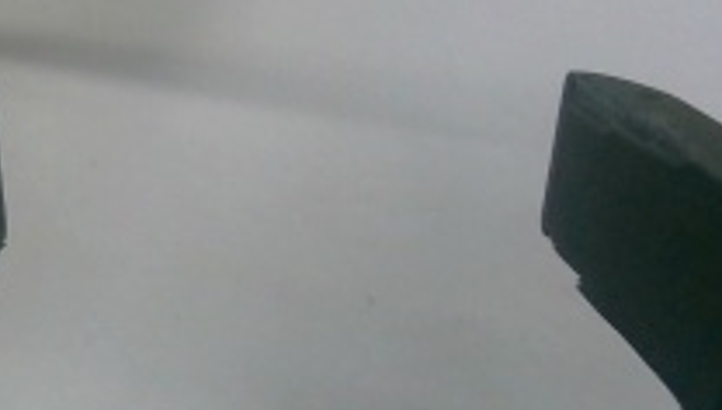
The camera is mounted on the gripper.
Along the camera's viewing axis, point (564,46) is 21.3 centimeters out.
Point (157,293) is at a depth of 16.8 centimeters.
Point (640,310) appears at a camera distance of 9.4 centimeters.
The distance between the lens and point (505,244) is 18.1 centimeters.
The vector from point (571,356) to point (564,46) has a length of 8.7 centimeters.
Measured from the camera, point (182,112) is 19.3 centimeters away.
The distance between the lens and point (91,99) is 19.4 centimeters.
